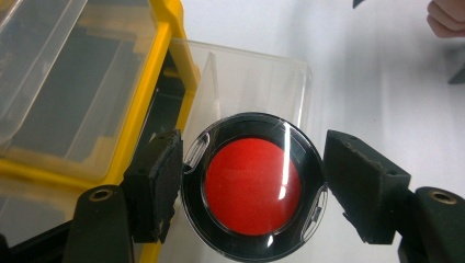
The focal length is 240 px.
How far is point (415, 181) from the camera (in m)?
0.244
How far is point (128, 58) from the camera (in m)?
0.156
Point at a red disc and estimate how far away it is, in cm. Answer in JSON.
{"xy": [252, 182], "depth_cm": 8.7}
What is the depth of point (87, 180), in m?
0.123
